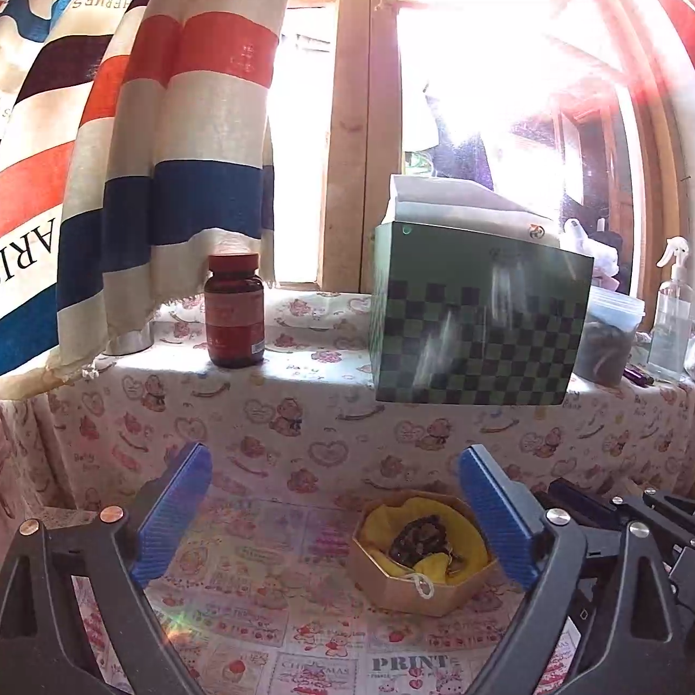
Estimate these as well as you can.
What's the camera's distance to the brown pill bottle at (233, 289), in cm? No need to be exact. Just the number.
28
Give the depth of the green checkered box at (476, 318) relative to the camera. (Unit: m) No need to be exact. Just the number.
0.22
